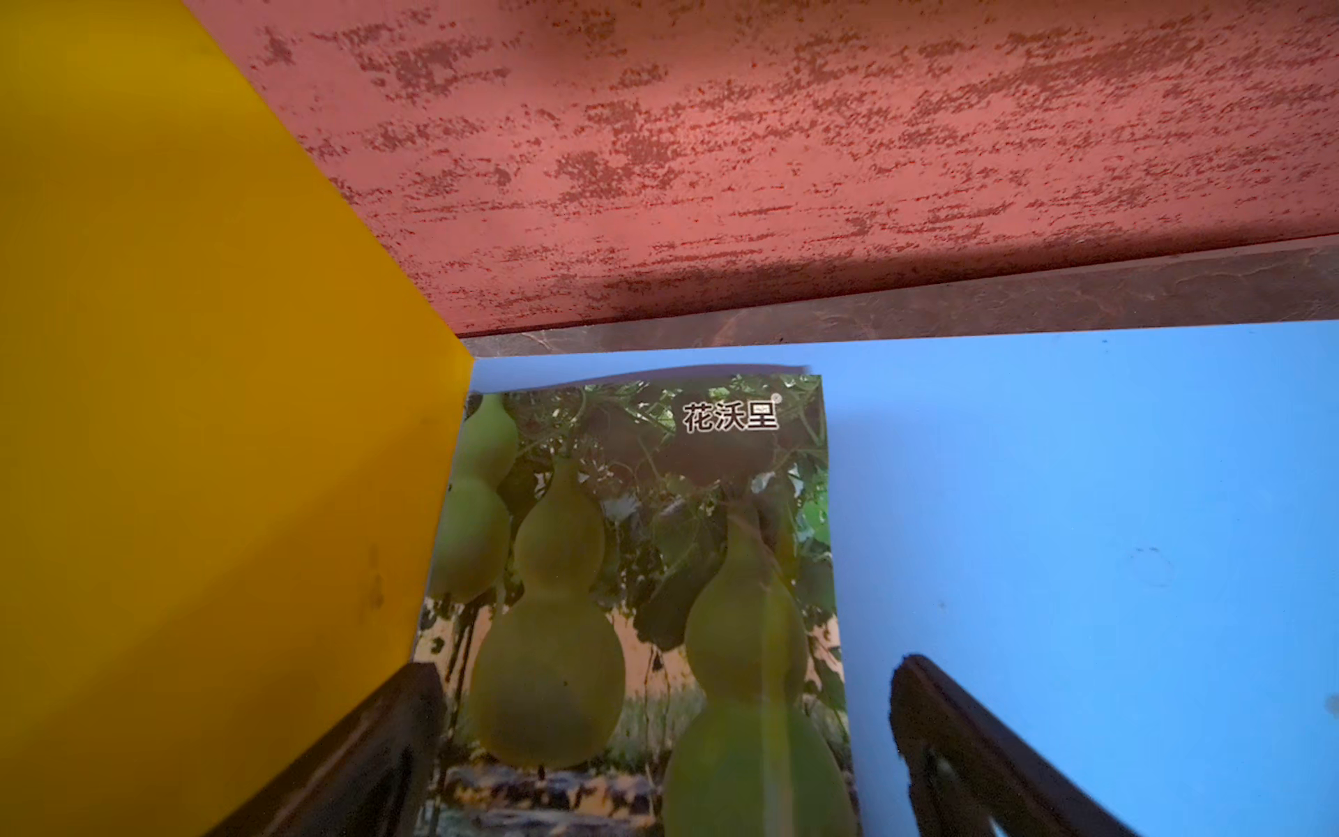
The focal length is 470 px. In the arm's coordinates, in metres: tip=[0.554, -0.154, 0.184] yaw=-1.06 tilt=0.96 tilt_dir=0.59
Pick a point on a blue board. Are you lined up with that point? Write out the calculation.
Blue board: pixel (1086, 543)
Where the gripper would land, going straight down: (673, 681)
Offset right in the image ≈ 0.104 m
Offset up in the image ≈ 0.028 m
Image right, in the arm's axes = (cos(yaw), sin(yaw)) = (cos(-1.06), sin(-1.06)) = (0.489, -0.872)
Image up, in the arm's axes = (-sin(yaw), cos(yaw)) = (0.872, 0.489)
Move = offset right · image right + offset up · image up = 0.104 · (0.489, -0.872) + 0.028 · (0.872, 0.489) = (0.075, -0.077) m
Target = tip + move = (0.554, -0.154) + (0.075, -0.077) = (0.629, -0.231) m
Distance to move = √(0.075² + (-0.077)²) = 0.107 m
Lined up (within 0.02 m)? 0.107 ≥ 0.02, so no
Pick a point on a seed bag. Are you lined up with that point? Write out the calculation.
Seed bag: pixel (637, 552)
Where the gripper would land, going straight down: (673, 681)
Offset right in the image ≈ -0.009 m
Offset up in the image ≈ 0.028 m
Image right, in the arm's axes = (cos(yaw), sin(yaw)) = (cos(-1.06), sin(-1.06)) = (0.489, -0.872)
Image up, in the arm's axes = (-sin(yaw), cos(yaw)) = (0.872, 0.489)
Move = offset right · image right + offset up · image up = -0.009 · (0.489, -0.872) + 0.028 · (0.872, 0.489) = (0.020, 0.022) m
Target = tip + move = (0.554, -0.154) + (0.020, 0.022) = (0.574, -0.132) m
Distance to move = √(0.020² + 0.022²) = 0.030 m
Lined up (within 0.02 m)? 0.030 ≥ 0.02, so no
